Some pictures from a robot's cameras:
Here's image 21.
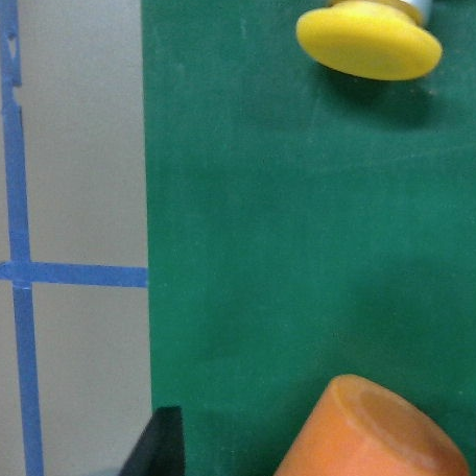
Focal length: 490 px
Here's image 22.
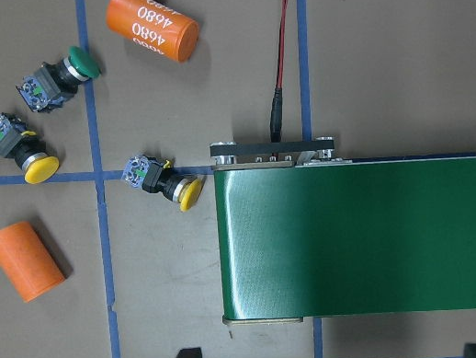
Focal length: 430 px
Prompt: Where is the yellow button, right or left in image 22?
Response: Left.

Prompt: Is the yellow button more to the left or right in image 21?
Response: Right.

